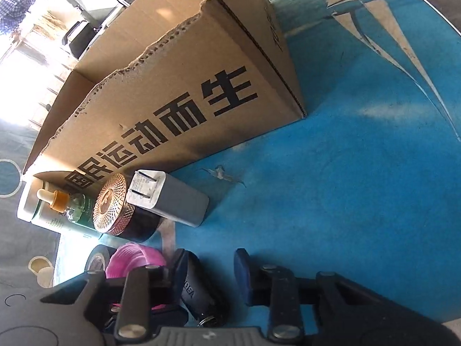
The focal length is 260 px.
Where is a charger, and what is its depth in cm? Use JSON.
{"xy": [170, 203], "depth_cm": 18.6}
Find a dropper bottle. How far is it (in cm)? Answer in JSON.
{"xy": [64, 203], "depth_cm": 24.8}
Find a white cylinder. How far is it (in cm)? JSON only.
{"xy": [29, 203], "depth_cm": 24.2}
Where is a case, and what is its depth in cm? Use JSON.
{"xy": [201, 294], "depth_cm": 15.3}
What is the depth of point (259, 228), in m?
0.175
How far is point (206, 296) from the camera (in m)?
0.153
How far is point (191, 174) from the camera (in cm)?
24.0
